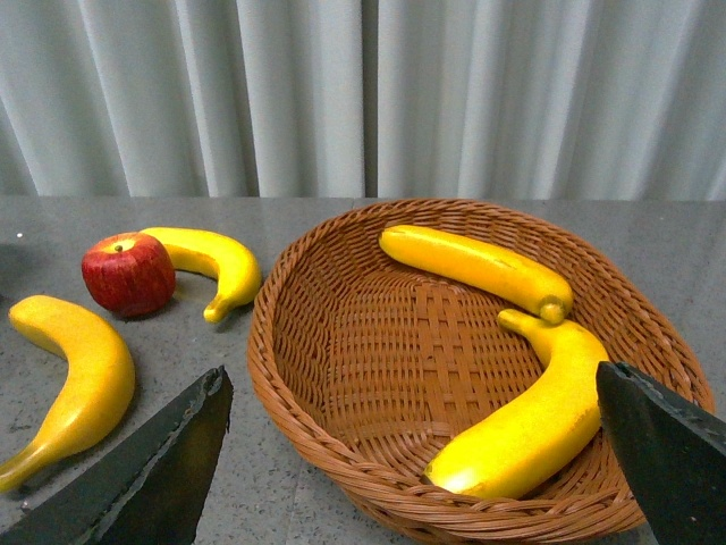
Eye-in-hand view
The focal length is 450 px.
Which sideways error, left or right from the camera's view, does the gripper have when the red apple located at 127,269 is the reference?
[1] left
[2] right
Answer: 2
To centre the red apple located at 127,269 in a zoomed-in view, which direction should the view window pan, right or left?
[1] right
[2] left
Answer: 2
